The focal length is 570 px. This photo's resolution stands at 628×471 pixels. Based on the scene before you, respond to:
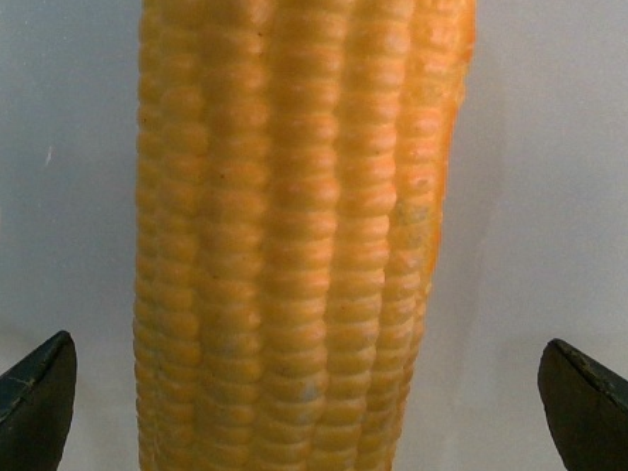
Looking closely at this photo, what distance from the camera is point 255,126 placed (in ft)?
0.219

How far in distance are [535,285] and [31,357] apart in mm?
105

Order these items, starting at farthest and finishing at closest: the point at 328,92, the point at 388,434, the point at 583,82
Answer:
1. the point at 583,82
2. the point at 388,434
3. the point at 328,92

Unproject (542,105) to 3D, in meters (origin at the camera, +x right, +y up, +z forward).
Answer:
(0.048, 0.027, 0.123)

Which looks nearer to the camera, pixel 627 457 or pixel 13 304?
pixel 627 457

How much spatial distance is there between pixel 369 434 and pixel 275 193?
0.039 metres

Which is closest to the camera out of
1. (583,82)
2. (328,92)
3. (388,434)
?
(328,92)

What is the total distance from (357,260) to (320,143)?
0.016m

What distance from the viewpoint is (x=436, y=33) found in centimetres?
7.1

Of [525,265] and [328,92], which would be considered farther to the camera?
[525,265]

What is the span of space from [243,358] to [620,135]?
0.098m

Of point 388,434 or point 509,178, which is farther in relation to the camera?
point 509,178

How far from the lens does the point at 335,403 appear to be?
0.256 feet

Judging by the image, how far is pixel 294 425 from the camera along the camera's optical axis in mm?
76

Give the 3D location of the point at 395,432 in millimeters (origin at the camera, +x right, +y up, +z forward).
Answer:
(12, -30, 89)

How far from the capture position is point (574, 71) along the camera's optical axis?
0.122m

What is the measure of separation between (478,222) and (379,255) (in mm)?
60

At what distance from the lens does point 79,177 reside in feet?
0.399

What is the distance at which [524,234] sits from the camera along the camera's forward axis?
12.9 centimetres

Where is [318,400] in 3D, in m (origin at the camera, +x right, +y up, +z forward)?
(0.001, -0.022, 0.076)

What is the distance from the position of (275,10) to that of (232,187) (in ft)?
0.069

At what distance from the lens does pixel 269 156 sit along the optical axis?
68 mm

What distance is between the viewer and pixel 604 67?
0.401 ft
